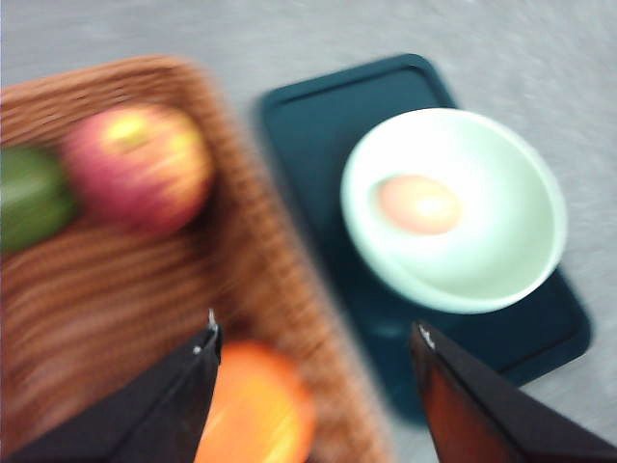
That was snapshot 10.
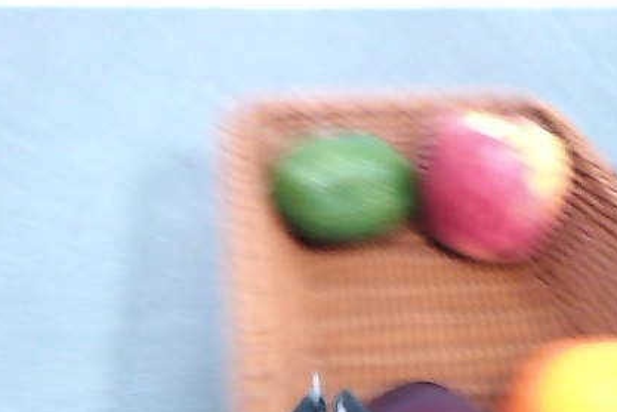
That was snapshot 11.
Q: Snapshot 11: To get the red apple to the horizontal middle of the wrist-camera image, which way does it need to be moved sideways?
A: left
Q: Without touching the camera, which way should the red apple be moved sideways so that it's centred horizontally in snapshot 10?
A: right
